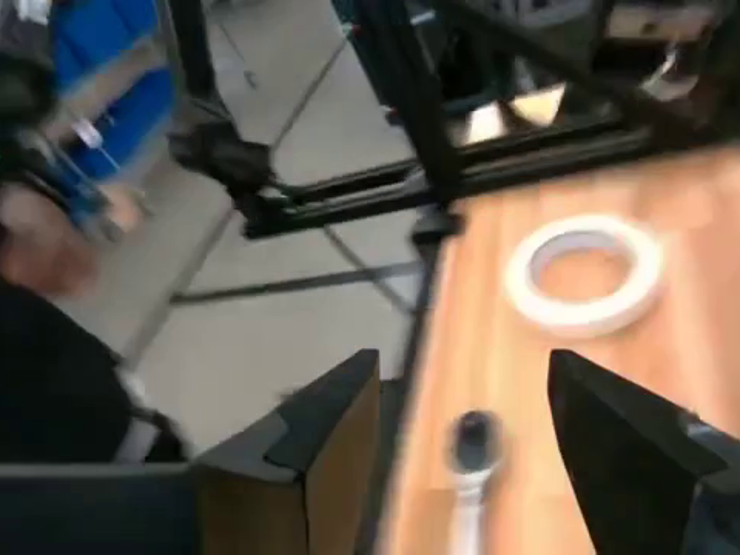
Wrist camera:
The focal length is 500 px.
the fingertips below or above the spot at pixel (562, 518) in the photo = Above.
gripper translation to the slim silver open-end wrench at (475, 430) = Right 1.0 inches / down 5.7 inches / forward 6.5 inches.
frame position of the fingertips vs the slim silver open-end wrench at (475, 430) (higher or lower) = Higher.
